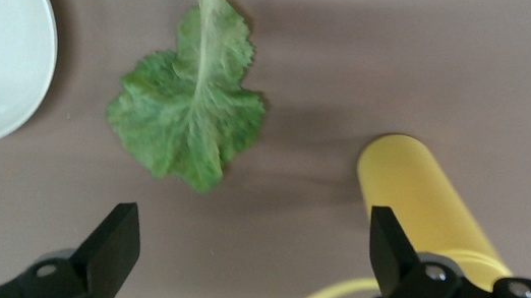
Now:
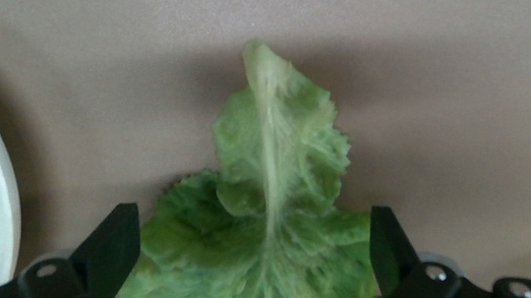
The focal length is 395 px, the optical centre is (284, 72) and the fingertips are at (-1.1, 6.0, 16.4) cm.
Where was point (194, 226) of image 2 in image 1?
[156, 80]
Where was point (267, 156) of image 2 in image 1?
[202, 46]
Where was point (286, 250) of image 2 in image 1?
[205, 102]
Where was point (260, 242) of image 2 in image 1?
[192, 95]
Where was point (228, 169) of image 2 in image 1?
[181, 51]
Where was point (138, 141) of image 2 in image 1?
[132, 25]
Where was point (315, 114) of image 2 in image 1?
[234, 29]
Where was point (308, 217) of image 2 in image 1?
[222, 88]
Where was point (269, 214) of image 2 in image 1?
[198, 79]
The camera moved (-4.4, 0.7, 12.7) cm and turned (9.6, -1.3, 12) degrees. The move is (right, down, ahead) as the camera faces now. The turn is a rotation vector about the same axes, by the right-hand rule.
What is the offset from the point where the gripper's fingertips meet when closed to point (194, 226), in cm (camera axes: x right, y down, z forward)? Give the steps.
Match in image 1: (156, 80)
Lens distortion: small
Without the rotation = (156, 80) rotated by (-9.6, 1.3, -12) degrees = (174, 173)
Parallax in y = 173 - 226 = -53 px
Pixels from centre = 173 - 72 = 101 px
Depth = (focal length × move down - pixels from centre × move ahead) / parallax = (395 × 0.7 - 101 × 12.7) / (-53) = (276.5 - 1282.7) / (-53) = -1006.2 / (-53) = 19.0 cm
Right of the camera = (x - centre x) × depth / focal length = (194 - 284) × 19.0 / 395 = -4.3 cm
Down from the camera = (y - centre y) × depth / focal length = (226 - 72) × 19.0 / 395 = 7.4 cm
From the fingertips = (right, down, depth) - fingertips = (-4.3, 7.4, 19.0) - (-1.1, 6.0, 16.4) = (-3.2, 1.4, 2.6) cm
Between the fingers? no
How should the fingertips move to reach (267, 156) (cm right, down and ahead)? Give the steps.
Match in image 1: (202, 46)
Lens distortion: small
Without the rotation = (202, 46) rotated by (-9.6, 1.3, -12) degrees = (214, 129)
Parallax in x = 214 - 267 = -53 px
Pixels from centre = 214 - 284 = -70 px
Depth = (focal length × move right - pixels from centre × move ahead) / parallax = (395 × (-4.4) - (-70) × 12.7) / (-53) = (-1738 - (-889)) / (-53) = -849 / (-53) = 16.0 cm
Right of the camera = (x - centre x) × depth / focal length = (267 - 284) × 16.0 / 395 = -0.7 cm
Down from the camera = (y - centre y) × depth / focal length = (156 - 72) × 16.0 / 395 = 3.4 cm
From the fingertips = (right, down, depth) - fingertips = (-0.7, 3.4, 16.0) - (-1.1, 6.0, 16.4) = (0.4, -2.6, -0.4) cm
Between the fingers? no
